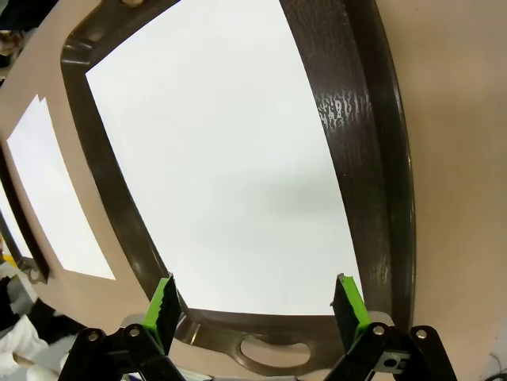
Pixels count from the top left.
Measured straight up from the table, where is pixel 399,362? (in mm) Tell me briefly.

Relative to the table, the height of pixel 399,362 is 126 mm.

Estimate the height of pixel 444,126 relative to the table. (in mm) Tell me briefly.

Relative to the table, the height of pixel 444,126 is 0 mm.

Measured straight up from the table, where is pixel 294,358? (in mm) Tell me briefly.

Pixel 294,358 is 18 mm above the table.

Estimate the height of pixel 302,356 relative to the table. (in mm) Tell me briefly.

Relative to the table, the height of pixel 302,356 is 16 mm.

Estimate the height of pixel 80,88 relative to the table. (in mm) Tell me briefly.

Pixel 80,88 is 17 mm above the table.

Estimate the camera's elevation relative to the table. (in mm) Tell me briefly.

The camera is 191 mm above the table.

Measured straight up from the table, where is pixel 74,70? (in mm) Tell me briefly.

Pixel 74,70 is 19 mm above the table.

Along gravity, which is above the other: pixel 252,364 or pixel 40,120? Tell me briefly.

The one that's higher is pixel 252,364.

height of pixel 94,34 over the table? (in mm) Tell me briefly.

Relative to the table, the height of pixel 94,34 is 15 mm.

